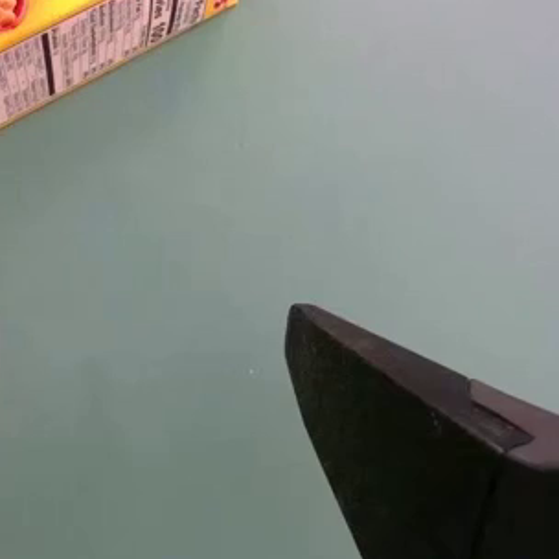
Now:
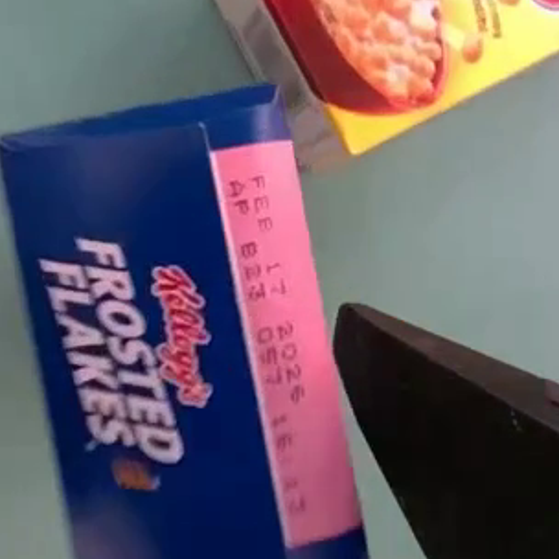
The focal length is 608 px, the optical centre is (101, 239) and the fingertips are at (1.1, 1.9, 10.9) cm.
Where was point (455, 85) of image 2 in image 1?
[34, 13]
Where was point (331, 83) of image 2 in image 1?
out of view
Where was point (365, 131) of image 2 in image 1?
out of view
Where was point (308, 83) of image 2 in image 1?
out of view
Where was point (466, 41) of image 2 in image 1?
out of view
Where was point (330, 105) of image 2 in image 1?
out of view
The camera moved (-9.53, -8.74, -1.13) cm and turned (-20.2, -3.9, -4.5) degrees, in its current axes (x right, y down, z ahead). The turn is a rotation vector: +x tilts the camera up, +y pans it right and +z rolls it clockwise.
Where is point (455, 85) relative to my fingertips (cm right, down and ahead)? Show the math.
Match in image 1: (34, 13)
Lens distortion: small
Corrected for the turn = (34, 13) rotated by (20.2, 3.9, 4.5) degrees = (97, -284)
Shift in y = -284 − 85 = -369 px
Pixels from centre = -284 − 239 = -523 px
Depth = (focal length × move down − pixels from centre × move ahead) / shift = (608 × (-8.74) − (-523) × (-1.13)) / (-369) = (-5313.92 − 590.99) / (-369) = -5904.91 / (-369) = 16.0 cm
Right of the camera = (x − centre x) × depth / focal length = (455 − 101) × 16.0 / 608 = 9.3 cm
Down from the camera = (y − centre y) × depth / focal length = (85 − 239) × 16.0 / 608 = -4.1 cm
From the fingertips = (right, down, depth) − fingertips = (9.3, -4.1, 16.0) − (1.1, 1.9, 10.9) = (8.2, -6.0, 5.1) cm
Between the fingers? no
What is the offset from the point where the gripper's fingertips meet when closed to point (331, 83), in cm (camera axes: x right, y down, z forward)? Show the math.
Match in image 1: out of view, so can't triangulate
Depth ≈ 16.2 cm
Right of the camera = (x − centre x) × depth / focal length = (331 − 101) × 16.2 / 608 = 6.1 cm
Down from the camera = (y − centre y) × depth / focal length = (83 − 239) × 16.2 / 608 = -4.2 cm
From the fingertips = (right, down, depth) − fingertips = (6.1, -4.2, 16.2) − (1.1, 1.9, 10.9) = (5.0, -6.1, 5.3) cm
Between the fingers? no
